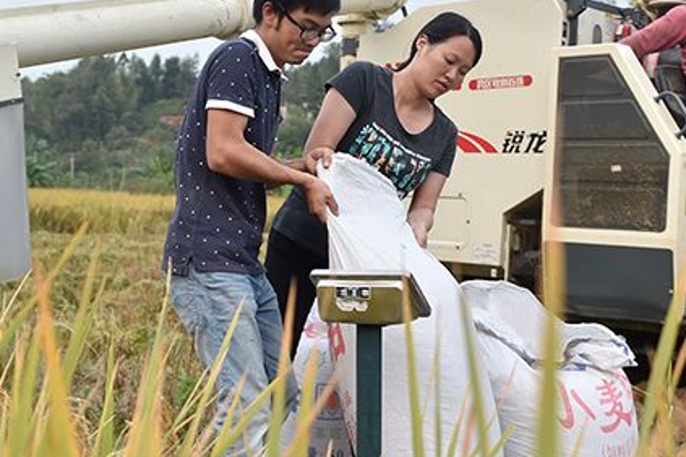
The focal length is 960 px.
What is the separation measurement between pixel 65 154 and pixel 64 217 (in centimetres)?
3284

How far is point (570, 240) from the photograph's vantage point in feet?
15.2

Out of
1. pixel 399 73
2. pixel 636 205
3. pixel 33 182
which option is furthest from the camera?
pixel 33 182

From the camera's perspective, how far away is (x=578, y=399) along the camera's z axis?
2.75m

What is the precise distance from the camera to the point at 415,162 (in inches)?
117

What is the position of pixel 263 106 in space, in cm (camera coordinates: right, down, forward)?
(-22, -33, 256)

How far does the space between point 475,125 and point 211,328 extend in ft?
9.69

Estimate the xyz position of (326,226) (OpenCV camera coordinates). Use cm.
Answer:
(-5, -1, 279)

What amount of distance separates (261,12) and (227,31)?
1.49 metres

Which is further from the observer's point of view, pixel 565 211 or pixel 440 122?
pixel 565 211

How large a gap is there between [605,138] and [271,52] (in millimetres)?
2462

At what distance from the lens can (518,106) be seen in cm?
498

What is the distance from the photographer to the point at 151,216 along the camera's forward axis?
1380 centimetres

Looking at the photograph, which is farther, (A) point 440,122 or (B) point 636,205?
(B) point 636,205

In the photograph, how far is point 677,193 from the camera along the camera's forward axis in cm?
434

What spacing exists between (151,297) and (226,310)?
4.88 meters

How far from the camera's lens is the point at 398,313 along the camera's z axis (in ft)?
5.96

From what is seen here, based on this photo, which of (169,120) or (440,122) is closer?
(440,122)

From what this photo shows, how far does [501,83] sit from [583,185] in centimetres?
73

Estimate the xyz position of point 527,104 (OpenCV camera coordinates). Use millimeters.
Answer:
(922, -626, 4950)

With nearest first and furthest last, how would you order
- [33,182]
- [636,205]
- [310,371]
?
[310,371]
[636,205]
[33,182]

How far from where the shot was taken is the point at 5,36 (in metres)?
2.89

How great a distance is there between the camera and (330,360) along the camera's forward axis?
107 inches
